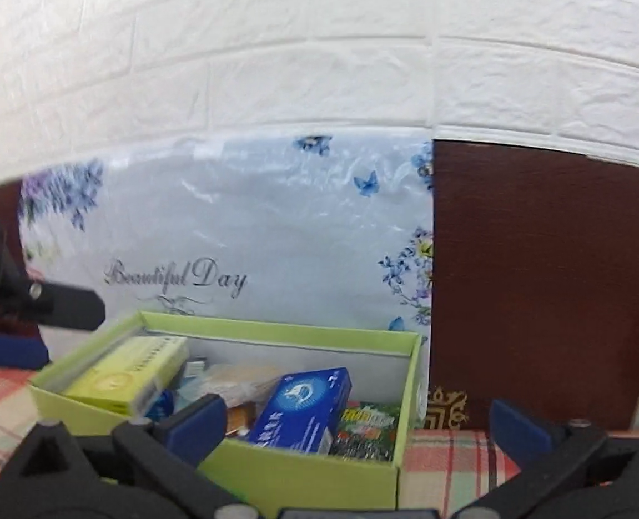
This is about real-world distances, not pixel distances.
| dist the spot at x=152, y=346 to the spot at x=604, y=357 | 39.3 centimeters. |
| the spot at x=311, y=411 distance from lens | 26.3 centimeters. |
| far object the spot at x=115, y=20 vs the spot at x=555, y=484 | The spot at x=115, y=20. |
